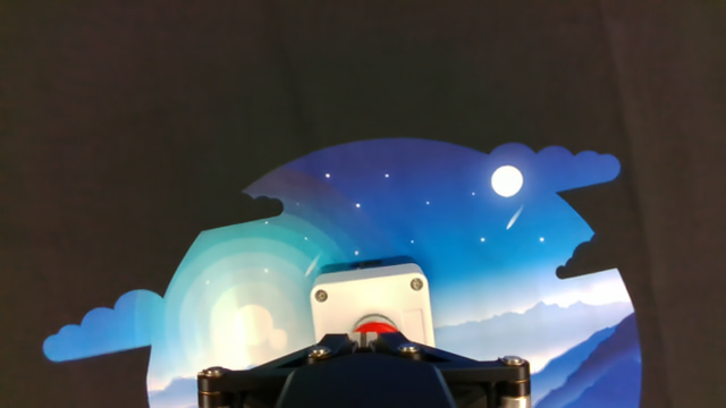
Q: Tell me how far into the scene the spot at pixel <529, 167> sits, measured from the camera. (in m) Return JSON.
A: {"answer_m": 0.363}
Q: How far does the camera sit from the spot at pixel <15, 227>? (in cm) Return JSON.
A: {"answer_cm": 36.0}
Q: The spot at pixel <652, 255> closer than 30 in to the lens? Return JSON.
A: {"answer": true}
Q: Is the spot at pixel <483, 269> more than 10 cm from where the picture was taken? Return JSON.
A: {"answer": true}
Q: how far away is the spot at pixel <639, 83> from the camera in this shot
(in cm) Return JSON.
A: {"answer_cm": 35.9}
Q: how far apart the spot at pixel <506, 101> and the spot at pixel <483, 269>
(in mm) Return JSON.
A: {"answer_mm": 120}
